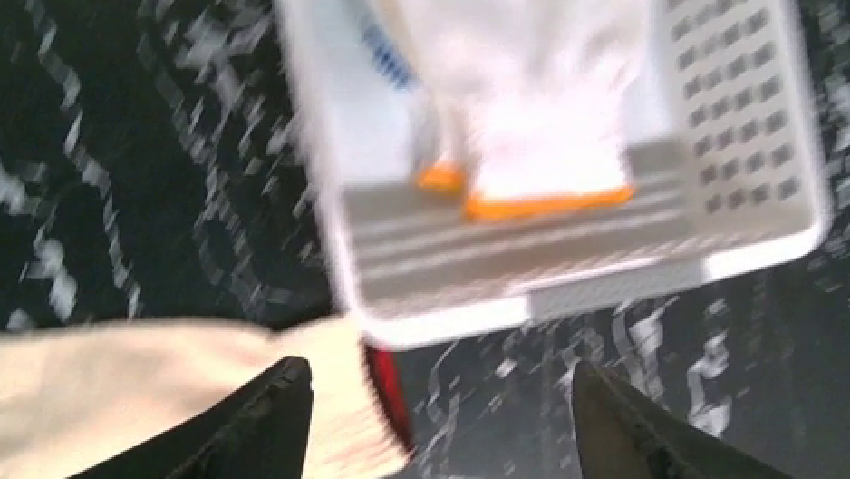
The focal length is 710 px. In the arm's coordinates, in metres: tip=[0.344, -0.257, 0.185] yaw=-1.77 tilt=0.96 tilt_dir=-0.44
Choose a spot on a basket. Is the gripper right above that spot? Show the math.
Basket: at (731, 202)
Where the gripper would land: (319, 346)
Gap right in the image: about 0.192 m
Gap up in the image: about 0.068 m
Image right, in the arm's axes = (cos(yaw), sin(yaw)) = (cos(-1.77), sin(-1.77)) = (-0.198, -0.980)
Image up, in the arm's axes = (-sin(yaw), cos(yaw)) = (0.980, -0.198)
Move = gap right * image right + gap up * image up = 0.192 * (-0.198, -0.980) + 0.068 * (0.980, -0.198) = (0.029, -0.202) m
New position = tip + move = (0.344, -0.257) + (0.029, -0.202) = (0.373, -0.459) m
Length of the move = sqrt(0.029^2 + (-0.202)^2) = 0.204 m
Lined up (within 0.02 m)? 0.204 >= 0.02, so no
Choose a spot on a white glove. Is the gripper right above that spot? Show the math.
White glove: at (6, 414)
Where the gripper would land: (319, 346)
Gap right in the image: about -0.121 m
Gap up in the image: about -0.026 m
Image right, in the arm's axes = (cos(yaw), sin(yaw)) = (cos(-1.77), sin(-1.77)) = (-0.198, -0.980)
Image up, in the arm's axes = (-sin(yaw), cos(yaw)) = (0.980, -0.198)
Move = gap right * image right + gap up * image up = -0.121 * (-0.198, -0.980) + (-0.026) * (0.980, -0.198) = (-0.002, 0.124) m
New position = tip + move = (0.344, -0.257) + (-0.002, 0.124) = (0.342, -0.133) m
Length of the move = sqrt((-0.002)^2 + 0.124^2) = 0.124 m
Lined up (within 0.02 m)? 0.124 >= 0.02, so no
